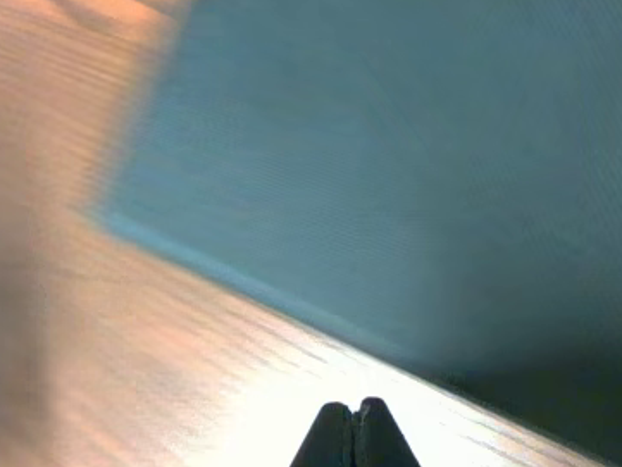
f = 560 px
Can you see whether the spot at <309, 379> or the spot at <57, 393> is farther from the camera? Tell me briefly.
It's the spot at <57, 393>.
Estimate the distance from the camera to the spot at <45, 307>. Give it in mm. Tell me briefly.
About 232 mm.
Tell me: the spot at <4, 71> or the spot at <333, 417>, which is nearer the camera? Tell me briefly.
Should be the spot at <333, 417>.
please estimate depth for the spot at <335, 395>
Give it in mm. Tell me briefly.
The camera is 180 mm from the spot at <335, 395>.
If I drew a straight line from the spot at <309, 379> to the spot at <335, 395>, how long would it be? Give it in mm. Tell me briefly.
It's about 10 mm.
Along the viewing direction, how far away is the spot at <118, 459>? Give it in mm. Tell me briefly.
Depth: 209 mm.
